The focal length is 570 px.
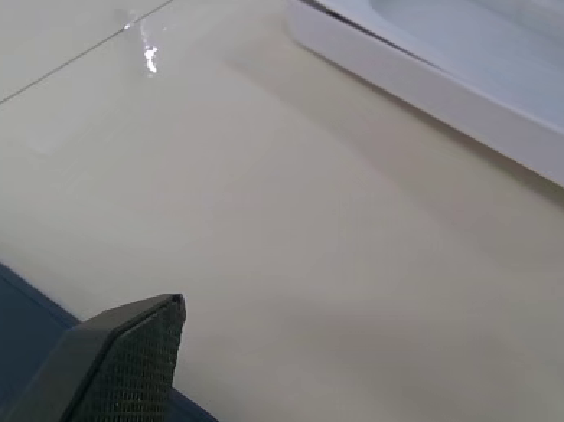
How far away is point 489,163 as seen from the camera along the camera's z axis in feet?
0.738

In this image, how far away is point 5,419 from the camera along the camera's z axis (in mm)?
62

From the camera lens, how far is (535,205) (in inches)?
8.19

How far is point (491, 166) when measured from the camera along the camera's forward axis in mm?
224

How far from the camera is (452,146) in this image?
23.4 cm

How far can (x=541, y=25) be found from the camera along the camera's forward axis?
0.257 metres

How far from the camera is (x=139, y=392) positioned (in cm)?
7.8

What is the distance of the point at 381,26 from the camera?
0.789 ft

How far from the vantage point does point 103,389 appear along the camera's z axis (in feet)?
0.221
